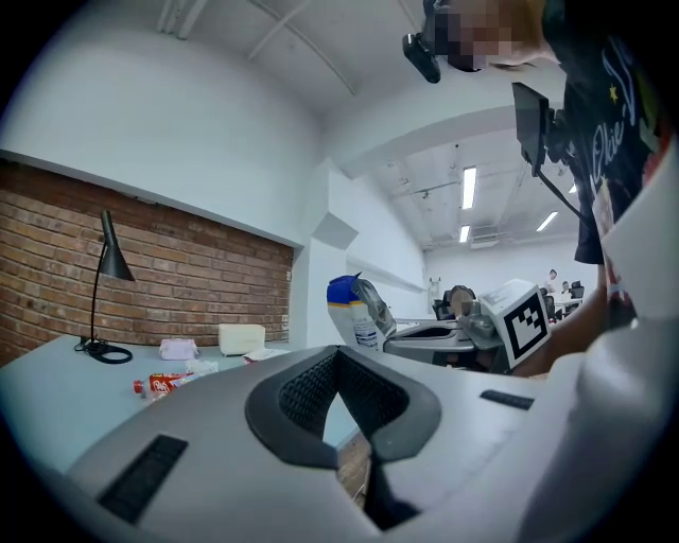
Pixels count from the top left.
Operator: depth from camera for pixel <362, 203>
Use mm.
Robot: 1975 millimeters
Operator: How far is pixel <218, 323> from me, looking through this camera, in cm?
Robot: 70.0 centimeters
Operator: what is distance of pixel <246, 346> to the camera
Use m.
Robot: 0.615 meters
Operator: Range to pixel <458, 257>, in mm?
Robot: 4385 millimeters
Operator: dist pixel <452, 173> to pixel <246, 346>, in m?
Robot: 3.553 meters
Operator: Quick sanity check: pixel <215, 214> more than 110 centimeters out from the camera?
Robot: nope
